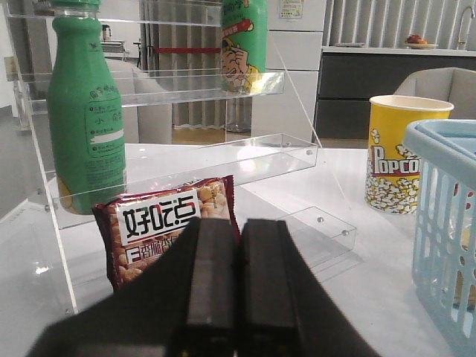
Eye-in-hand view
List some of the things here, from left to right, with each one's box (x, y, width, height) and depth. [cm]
clear acrylic shelf: [0, 200, 75, 157]; 39.2 cm
green bottle: [47, 0, 78, 214]; 31.9 cm
clear acrylic shelf: [62, 186, 294, 125]; 51.2 cm
brown snack bag: [93, 176, 146, 115]; 32.4 cm
green bottle: [222, 0, 46, 93]; 47.8 cm
yellow popcorn bucket: [365, 95, 89, 118]; 57.1 cm
beige chair: [394, 68, 82, 51]; 156.6 cm
blue plastic basket: [404, 120, 72, 237]; 34.5 cm

